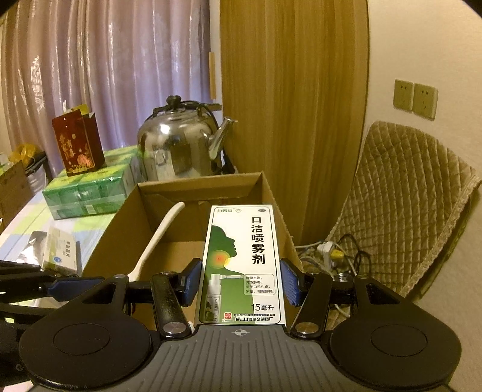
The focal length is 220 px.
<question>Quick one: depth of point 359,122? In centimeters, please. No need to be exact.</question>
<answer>Roughly 70 cm.</answer>
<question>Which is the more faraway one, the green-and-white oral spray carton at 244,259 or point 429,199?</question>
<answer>Point 429,199.</answer>
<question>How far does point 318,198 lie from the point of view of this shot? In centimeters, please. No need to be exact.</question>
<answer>Roughly 85 cm.</answer>
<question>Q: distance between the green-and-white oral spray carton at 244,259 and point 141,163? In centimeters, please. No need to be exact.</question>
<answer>Roughly 50 cm.</answer>
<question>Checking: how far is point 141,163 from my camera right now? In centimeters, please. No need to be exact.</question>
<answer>Roughly 55 cm.</answer>
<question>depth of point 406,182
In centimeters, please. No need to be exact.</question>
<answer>Roughly 48 cm.</answer>
